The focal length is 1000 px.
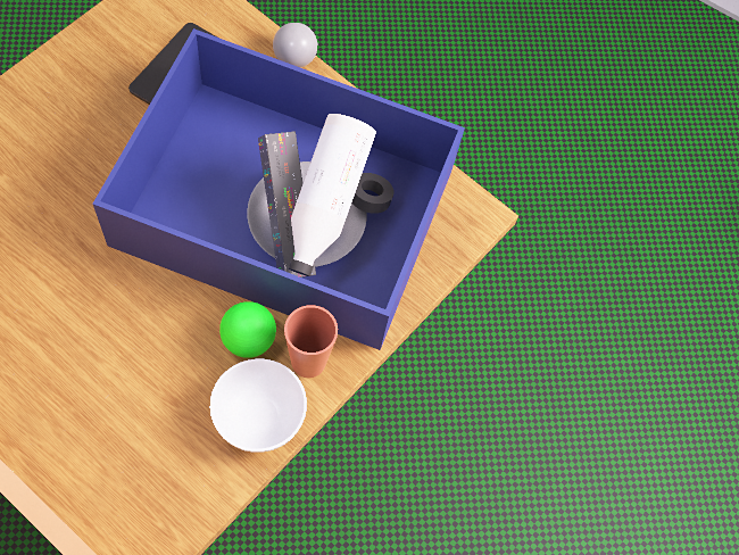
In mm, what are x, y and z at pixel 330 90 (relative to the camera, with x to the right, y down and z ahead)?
(-54, -259, 1386)

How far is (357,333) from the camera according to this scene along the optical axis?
1320mm

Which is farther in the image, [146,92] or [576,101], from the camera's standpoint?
[576,101]

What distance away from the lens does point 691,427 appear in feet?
7.675

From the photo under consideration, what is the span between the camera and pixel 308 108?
4.739 ft

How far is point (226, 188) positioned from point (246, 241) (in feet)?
0.293

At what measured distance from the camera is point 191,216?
4.591 ft

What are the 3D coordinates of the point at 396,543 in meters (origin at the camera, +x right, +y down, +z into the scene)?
(0.058, 0.579, 2.172)

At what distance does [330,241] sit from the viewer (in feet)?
4.205

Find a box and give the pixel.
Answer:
(282, 191)

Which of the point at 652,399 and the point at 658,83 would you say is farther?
the point at 658,83

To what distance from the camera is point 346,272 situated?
1383mm

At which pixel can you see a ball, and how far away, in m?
(248,329), 1.264 m

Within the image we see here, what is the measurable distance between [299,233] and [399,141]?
250 mm

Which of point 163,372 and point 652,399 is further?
point 652,399

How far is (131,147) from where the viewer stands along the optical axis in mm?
1304

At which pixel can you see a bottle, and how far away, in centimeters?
(329, 188), 126.5 centimeters

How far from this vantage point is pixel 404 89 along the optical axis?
2672mm

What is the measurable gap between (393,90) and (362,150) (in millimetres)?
1427

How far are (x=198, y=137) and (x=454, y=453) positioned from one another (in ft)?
3.620

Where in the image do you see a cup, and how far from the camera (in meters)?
(310, 337), 1.308 meters
